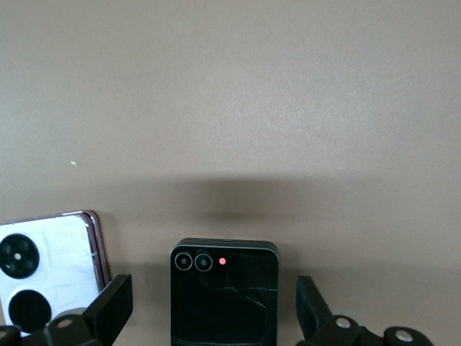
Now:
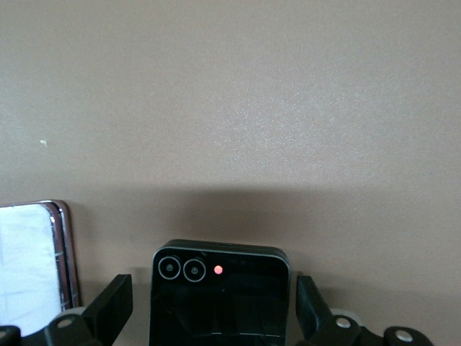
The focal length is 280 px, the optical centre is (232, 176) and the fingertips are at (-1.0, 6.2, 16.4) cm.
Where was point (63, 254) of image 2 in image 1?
[97, 253]
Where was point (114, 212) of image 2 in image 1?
[135, 217]
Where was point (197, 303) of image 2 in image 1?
[207, 288]
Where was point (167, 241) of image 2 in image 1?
[180, 238]
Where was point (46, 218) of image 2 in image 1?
[82, 226]
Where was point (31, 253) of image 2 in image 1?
[73, 254]
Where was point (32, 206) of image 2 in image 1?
[70, 217]
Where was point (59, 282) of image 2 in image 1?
[96, 276]
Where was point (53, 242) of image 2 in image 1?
[89, 245]
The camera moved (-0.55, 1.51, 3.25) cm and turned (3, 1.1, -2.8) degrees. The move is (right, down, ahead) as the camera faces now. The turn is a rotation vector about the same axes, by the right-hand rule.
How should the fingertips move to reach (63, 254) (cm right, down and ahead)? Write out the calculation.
Same point in image 1: (97, 253)
Lens distortion: small
Without the rotation = (97, 253) rotated by (-3, -1.1, 2.8) degrees = (84, 263)
Disparity in x = 84 - 63 = 21 px
Pixels from centre = 84 - 232 = -148 px
Depth = (focal length * move right - pixels from centre * move ahead) / disparity = (280 * (-0.55) - (-148) * 3.25) / 21 = (-154 - (-481)) / 21 = 327 / 21 = 15.6 cm
Right of the camera ≈ -9.6 cm
Down from the camera ≈ 4.4 cm
From the fingertips = (right, down, depth) - fingertips = (-9.6, 4.4, 15.6) - (-1.0, 6.2, 16.4) = (-8.6, -1.8, -0.8) cm
Between the fingers? no
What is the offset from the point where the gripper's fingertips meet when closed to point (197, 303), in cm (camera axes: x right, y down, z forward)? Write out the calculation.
Same point in image 1: (207, 288)
Lens distortion: small
Without the rotation = (207, 288) rotated by (-3, -1.1, 2.8) degrees = (195, 304)
Disparity in x = 195 - 197 = -2 px, too small to triangulate
Depth ≈ 14.2 cm
Right of the camera = (x - centre x) * depth / focal length = (197 - 232) * 14.2 / 280 = -1.8 cm
Down from the camera = (y - centre y) * depth / focal length = (303 - 176) * 14.2 / 280 = 6.4 cm
From the fingertips = (right, down, depth) - fingertips = (-1.8, 6.4, 14.2) - (-1.0, 6.2, 16.4) = (-0.8, 0.2, -2.2) cm
Between the fingers? yes
